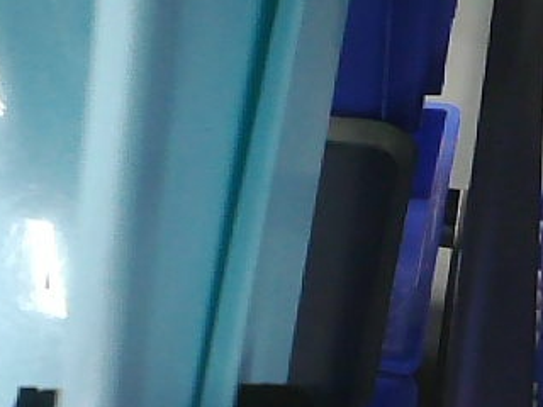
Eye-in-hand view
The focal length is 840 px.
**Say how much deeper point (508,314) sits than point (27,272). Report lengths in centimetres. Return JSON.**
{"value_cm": 27.8}

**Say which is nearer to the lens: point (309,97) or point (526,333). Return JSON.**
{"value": "point (309,97)"}

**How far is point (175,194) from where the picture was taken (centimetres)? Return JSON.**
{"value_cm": 8.2}

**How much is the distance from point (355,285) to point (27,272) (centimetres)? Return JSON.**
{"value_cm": 32.1}

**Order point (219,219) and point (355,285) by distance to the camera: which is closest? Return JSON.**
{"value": "point (219,219)"}

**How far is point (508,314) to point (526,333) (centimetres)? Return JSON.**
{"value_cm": 1.3}

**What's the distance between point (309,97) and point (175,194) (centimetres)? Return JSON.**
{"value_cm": 5.6}

